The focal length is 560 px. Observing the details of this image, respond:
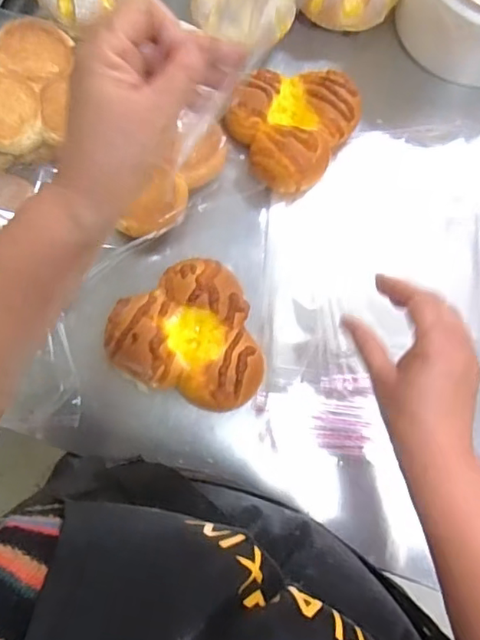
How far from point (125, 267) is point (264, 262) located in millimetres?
148

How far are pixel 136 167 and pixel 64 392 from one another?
32.3cm

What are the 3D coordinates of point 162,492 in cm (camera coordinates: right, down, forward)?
(-4.8, 10.4, 34.8)

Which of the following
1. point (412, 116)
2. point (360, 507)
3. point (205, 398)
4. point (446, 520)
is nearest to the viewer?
point (446, 520)

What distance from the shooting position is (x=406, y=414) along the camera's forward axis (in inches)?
15.57

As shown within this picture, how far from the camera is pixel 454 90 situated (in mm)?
715

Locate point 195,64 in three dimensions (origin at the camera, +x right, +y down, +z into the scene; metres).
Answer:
(-0.023, -0.134, 0.283)

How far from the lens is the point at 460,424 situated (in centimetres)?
39.1

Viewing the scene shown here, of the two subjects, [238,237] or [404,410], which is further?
[238,237]

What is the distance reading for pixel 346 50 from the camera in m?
0.69

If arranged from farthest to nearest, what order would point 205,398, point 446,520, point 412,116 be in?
point 412,116, point 205,398, point 446,520

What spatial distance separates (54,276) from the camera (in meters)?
0.30

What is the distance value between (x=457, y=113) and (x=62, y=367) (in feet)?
1.90

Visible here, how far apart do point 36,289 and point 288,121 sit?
40.0 centimetres

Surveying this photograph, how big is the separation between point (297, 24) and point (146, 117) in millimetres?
441

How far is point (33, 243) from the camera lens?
0.29m

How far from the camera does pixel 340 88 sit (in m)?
0.59

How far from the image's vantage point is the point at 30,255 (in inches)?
11.42

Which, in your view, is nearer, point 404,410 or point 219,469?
point 404,410

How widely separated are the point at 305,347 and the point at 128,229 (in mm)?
213

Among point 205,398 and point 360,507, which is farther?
point 360,507

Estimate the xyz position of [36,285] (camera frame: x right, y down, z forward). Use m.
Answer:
(-0.111, -0.019, 0.298)

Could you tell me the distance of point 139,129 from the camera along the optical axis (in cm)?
28.0
